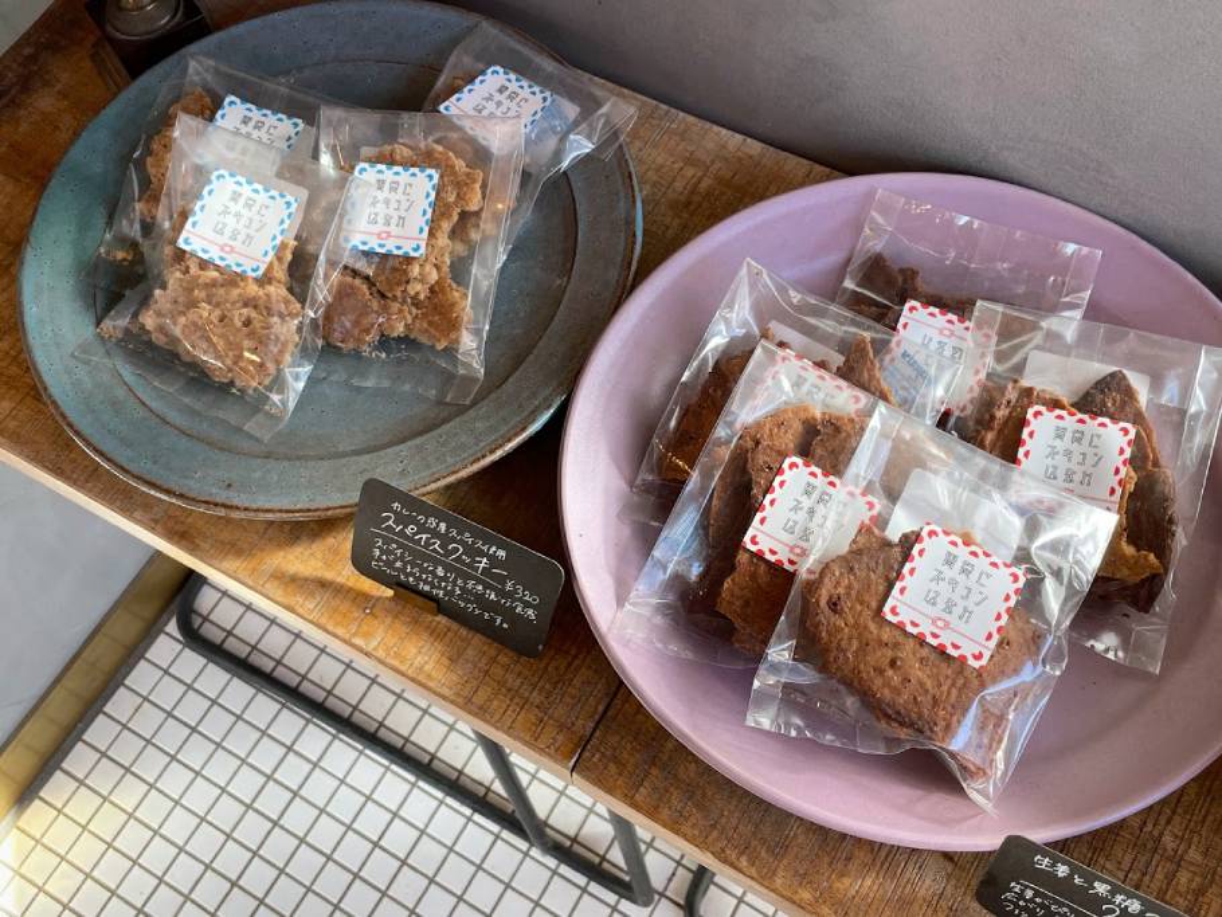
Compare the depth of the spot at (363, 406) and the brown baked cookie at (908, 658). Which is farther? the spot at (363, 406)
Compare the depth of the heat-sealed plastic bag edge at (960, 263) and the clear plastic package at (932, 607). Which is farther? the heat-sealed plastic bag edge
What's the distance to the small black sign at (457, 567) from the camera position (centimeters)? around 62.7 centimeters
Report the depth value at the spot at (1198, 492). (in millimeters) around 631 millimeters
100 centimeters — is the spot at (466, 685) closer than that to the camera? yes
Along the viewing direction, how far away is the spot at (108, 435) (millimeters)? around 657 millimeters
